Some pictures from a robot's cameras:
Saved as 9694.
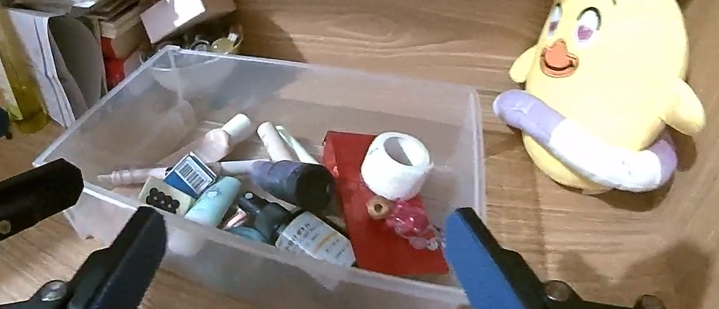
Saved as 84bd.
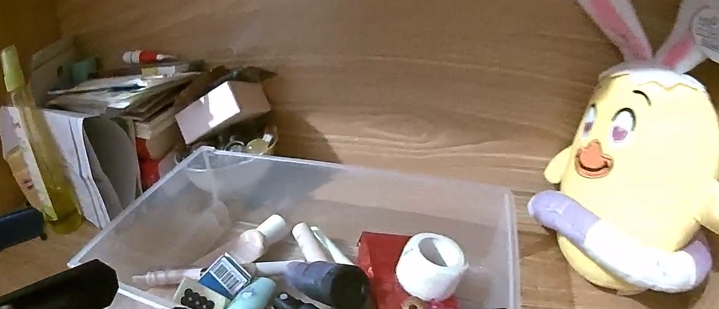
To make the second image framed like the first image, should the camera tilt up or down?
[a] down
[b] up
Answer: [a] down
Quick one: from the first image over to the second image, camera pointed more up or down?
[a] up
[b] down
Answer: [a] up
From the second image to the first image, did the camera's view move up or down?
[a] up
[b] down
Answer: [b] down
